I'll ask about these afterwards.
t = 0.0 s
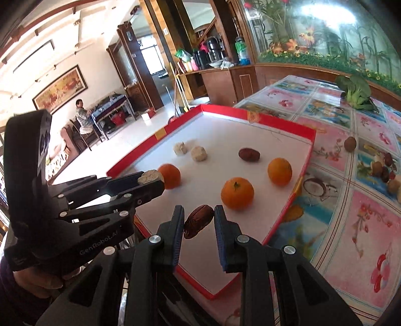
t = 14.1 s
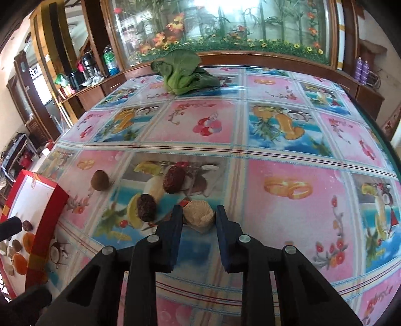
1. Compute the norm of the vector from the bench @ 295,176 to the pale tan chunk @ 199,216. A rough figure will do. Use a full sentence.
The pale tan chunk @ 199,216 lies at a distance from the bench @ 295,176 of about 11 cm.
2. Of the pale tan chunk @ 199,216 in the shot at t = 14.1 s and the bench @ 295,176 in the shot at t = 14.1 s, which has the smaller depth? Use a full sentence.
Between the pale tan chunk @ 199,216 in the shot at t = 14.1 s and the bench @ 295,176 in the shot at t = 14.1 s, the lens is nearest to the pale tan chunk.
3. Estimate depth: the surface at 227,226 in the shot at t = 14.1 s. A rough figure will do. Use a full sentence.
The estimated depth of the surface at 227,226 in the shot at t = 14.1 s from the camera is 9 cm.
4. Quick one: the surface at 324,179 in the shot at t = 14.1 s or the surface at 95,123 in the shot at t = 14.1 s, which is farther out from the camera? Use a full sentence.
Comparing the surface at 95,123 in the shot at t = 14.1 s with the surface at 324,179 in the shot at t = 14.1 s, the object at greater depth is the surface at 95,123 in the shot at t = 14.1 s.
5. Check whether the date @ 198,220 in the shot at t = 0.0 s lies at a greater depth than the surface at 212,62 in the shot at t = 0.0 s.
No
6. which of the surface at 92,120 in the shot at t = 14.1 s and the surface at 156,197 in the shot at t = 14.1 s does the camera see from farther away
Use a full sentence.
For the surface at 92,120 in the shot at t = 14.1 s versus the surface at 156,197 in the shot at t = 14.1 s, the deeper object is the surface at 92,120 in the shot at t = 14.1 s.
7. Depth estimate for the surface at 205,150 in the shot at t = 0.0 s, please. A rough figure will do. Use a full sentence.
The surface at 205,150 in the shot at t = 0.0 s sits 23 cm from the camera.
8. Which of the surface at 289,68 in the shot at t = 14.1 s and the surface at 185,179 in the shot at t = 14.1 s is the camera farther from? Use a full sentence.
Comparing the surface at 185,179 in the shot at t = 14.1 s and the surface at 289,68 in the shot at t = 14.1 s, the more distant object is the surface at 289,68 in the shot at t = 14.1 s.
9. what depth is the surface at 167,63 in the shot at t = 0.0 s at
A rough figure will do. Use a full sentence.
From the lens, the surface at 167,63 in the shot at t = 0.0 s is about 179 cm away.
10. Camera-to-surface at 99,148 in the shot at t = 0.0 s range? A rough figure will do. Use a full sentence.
Seen from the camera, the surface at 99,148 in the shot at t = 0.0 s lies at a depth of 280 cm.
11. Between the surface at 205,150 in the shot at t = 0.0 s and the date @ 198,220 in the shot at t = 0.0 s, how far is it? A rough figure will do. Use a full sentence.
The real-world distance between the date @ 198,220 in the shot at t = 0.0 s and the surface at 205,150 in the shot at t = 0.0 s is approximately 14 cm.
